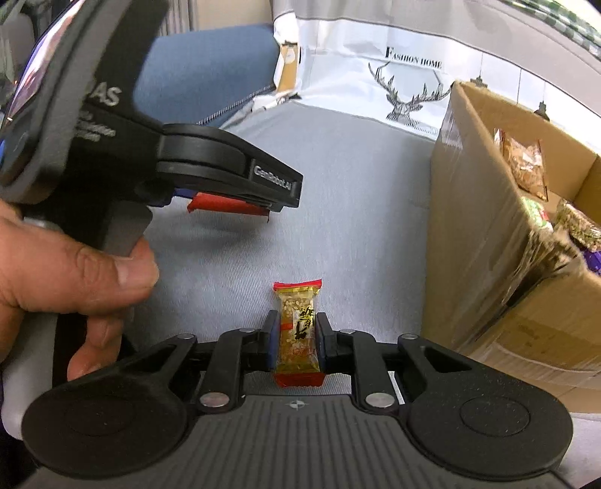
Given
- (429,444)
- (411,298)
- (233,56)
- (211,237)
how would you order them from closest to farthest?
(429,444) < (411,298) < (211,237) < (233,56)

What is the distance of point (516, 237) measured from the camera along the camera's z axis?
0.092 m

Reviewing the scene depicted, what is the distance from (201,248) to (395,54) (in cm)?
56.9

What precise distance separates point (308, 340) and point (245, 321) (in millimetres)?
82

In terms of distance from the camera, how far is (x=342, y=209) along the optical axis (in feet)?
0.928

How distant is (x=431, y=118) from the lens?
1.592 ft

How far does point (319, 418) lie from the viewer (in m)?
0.052

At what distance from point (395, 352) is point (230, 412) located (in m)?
0.058

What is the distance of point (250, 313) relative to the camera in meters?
0.198

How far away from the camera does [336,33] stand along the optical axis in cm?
48.3

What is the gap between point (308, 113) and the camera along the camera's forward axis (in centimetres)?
45.8

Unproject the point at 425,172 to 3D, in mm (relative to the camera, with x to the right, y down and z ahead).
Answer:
(176, -110, 348)

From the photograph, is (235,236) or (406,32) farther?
(406,32)

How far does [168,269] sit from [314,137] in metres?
0.285

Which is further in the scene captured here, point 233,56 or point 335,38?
point 335,38

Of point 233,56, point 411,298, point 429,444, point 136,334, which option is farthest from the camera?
point 233,56

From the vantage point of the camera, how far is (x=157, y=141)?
0.081 metres

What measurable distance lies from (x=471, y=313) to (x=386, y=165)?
272 mm

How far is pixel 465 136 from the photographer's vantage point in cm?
19.4

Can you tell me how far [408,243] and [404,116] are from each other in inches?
14.52

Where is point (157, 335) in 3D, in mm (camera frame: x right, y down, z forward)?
(-102, 60, 181)

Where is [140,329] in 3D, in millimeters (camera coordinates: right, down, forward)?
(-119, 58, 182)

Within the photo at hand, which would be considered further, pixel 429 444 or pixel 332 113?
pixel 332 113
